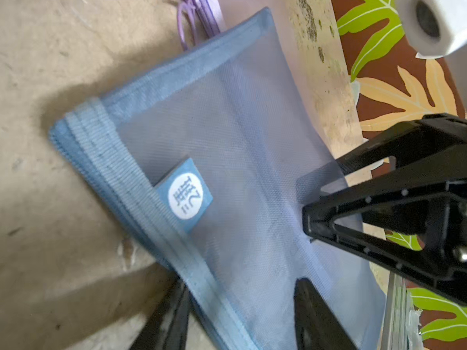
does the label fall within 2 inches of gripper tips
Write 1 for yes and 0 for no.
1
